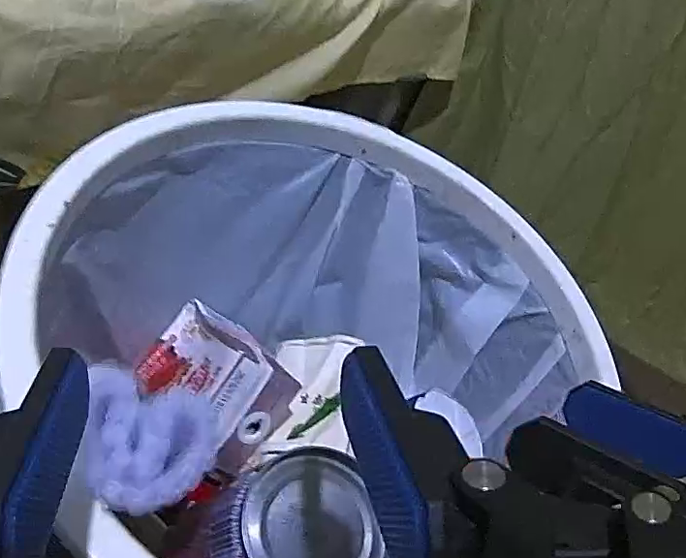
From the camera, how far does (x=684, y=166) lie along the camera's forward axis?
2.801 feet

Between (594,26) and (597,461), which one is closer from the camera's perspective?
(597,461)

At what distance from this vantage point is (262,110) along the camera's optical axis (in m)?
0.26

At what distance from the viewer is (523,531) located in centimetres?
7.4

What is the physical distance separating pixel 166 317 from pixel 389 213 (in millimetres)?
122

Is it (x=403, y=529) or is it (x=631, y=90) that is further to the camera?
(x=631, y=90)

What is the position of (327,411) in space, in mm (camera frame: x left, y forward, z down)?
(6, 273, 61)

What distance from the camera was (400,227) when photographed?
0.993ft

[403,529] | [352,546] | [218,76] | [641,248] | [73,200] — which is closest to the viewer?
[403,529]

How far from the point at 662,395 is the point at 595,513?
112.8 centimetres

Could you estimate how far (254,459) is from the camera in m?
0.25

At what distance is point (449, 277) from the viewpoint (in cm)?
30.8

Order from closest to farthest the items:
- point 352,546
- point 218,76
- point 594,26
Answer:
point 352,546 → point 218,76 → point 594,26

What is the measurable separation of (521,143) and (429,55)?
223 mm

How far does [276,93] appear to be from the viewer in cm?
67.7

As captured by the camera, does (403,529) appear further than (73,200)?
No

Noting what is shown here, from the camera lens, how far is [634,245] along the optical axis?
95.4 centimetres

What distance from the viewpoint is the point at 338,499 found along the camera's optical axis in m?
0.17

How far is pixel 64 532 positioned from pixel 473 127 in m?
0.94

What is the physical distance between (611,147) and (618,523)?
3.066ft

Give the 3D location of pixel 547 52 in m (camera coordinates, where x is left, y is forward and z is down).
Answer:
(-0.339, 0.861, -0.341)

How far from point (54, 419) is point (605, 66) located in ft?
3.09

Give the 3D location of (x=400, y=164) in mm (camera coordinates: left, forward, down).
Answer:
(-29, 291, -56)
